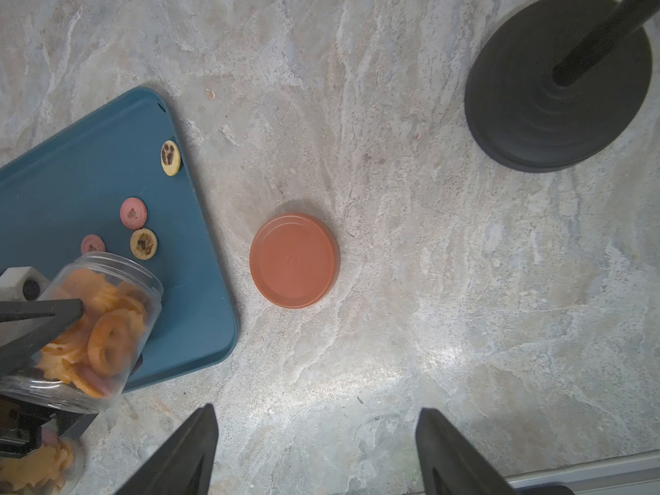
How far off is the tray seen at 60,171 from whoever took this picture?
303mm
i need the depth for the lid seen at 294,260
255mm
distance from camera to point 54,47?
304mm
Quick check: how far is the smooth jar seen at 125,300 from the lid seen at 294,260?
151mm
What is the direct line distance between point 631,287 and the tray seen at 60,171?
557mm
